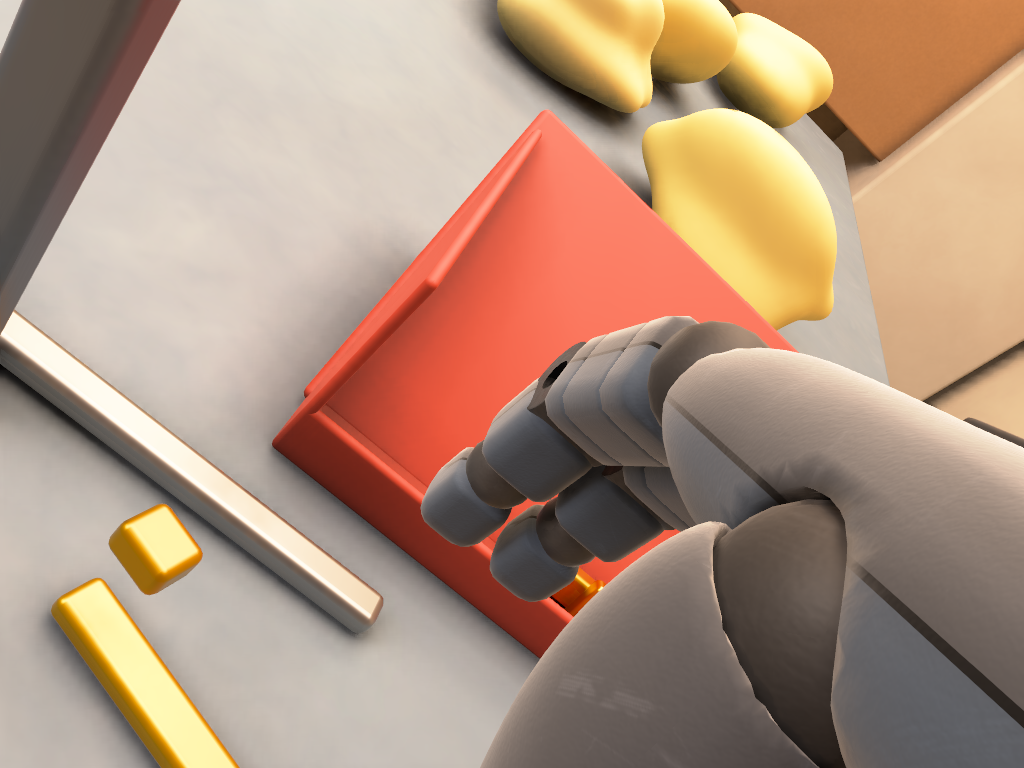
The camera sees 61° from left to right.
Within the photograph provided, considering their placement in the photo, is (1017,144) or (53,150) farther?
(1017,144)

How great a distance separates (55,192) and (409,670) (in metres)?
0.21

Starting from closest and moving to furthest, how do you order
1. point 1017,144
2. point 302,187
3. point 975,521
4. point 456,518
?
point 975,521
point 456,518
point 302,187
point 1017,144

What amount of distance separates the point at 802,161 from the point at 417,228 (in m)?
0.32

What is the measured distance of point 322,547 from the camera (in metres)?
0.34

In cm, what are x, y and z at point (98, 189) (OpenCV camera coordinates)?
(-17.4, -8.2, 36.7)

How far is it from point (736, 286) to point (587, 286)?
0.961 ft

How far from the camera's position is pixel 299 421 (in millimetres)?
337

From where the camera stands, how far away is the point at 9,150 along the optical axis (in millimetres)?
213

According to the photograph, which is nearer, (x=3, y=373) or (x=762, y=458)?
(x=762, y=458)

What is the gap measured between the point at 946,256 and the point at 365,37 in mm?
1580

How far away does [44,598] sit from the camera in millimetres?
261

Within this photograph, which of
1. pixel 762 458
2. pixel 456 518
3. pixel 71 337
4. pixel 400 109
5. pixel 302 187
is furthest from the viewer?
pixel 400 109

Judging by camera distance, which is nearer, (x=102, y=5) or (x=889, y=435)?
(x=889, y=435)

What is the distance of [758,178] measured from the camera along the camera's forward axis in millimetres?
654

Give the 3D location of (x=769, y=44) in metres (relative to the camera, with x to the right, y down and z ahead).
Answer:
(0.342, -0.451, 1.162)

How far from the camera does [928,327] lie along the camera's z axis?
191.6 cm

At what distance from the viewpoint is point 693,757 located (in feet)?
0.22

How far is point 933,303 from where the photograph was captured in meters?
1.88

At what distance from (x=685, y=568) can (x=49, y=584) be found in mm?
250

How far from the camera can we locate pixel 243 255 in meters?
0.40

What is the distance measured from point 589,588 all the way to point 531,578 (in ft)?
0.69

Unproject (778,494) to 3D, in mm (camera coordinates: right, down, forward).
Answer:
(25, 10, 81)
